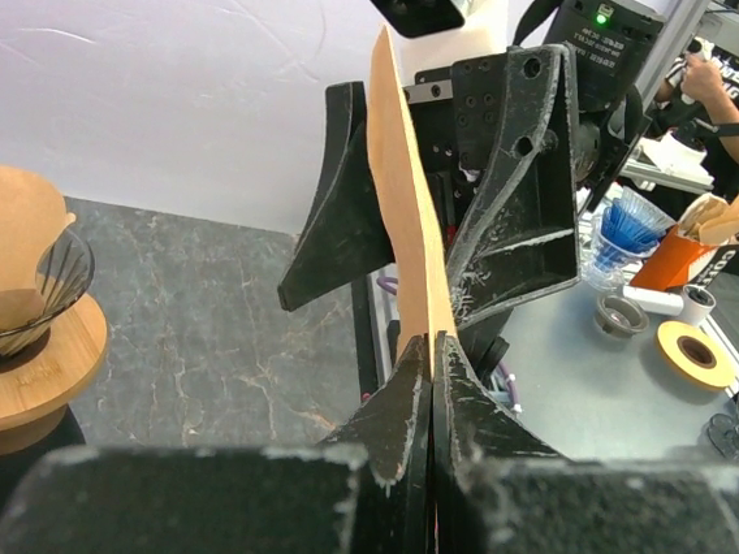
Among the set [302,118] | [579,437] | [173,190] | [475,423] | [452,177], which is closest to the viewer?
[475,423]

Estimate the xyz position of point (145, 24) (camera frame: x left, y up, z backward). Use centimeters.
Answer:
(23.4, 26.8, -62.4)

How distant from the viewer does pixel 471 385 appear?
0.103 m

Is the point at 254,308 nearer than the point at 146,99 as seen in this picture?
Yes

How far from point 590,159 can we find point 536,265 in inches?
5.13

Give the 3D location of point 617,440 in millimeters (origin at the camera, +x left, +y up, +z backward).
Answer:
(-281, -186, -606)

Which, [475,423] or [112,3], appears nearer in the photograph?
[475,423]

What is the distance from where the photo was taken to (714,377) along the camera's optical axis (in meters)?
0.700

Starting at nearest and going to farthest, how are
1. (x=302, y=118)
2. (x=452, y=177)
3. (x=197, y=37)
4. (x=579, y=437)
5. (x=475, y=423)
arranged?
(x=475, y=423)
(x=452, y=177)
(x=579, y=437)
(x=197, y=37)
(x=302, y=118)

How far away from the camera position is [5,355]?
0.333m

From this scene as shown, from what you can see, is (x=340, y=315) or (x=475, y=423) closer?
(x=475, y=423)

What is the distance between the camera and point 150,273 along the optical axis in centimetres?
62.8

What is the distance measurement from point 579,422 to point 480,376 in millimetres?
174

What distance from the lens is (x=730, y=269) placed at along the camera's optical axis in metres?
2.720

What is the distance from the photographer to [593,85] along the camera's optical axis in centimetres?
28.7

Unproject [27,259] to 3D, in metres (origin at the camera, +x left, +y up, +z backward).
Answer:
(0.164, 0.008, -0.293)

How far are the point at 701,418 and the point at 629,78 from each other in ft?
1.829

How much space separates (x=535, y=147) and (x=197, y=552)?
20.6 cm

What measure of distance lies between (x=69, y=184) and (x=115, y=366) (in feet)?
1.032

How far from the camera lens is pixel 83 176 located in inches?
28.77

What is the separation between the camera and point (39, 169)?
72.2cm

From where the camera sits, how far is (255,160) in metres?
0.738

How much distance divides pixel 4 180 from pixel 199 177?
417mm
